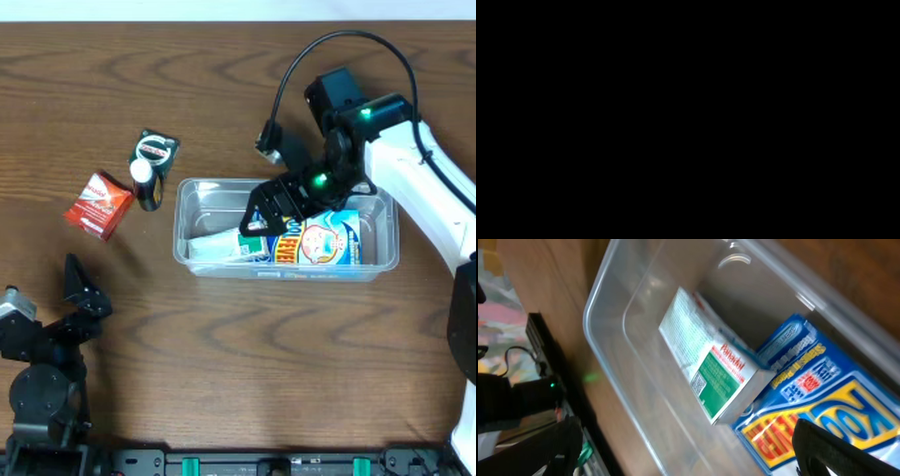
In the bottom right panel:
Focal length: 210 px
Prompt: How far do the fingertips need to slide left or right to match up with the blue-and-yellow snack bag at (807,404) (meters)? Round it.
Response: Right by 0.08 meters

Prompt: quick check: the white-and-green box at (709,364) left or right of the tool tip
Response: Right

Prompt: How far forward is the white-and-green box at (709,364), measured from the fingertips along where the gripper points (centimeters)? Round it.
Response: 6 centimeters

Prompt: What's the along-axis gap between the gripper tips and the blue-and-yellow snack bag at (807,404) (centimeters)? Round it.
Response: 4 centimeters

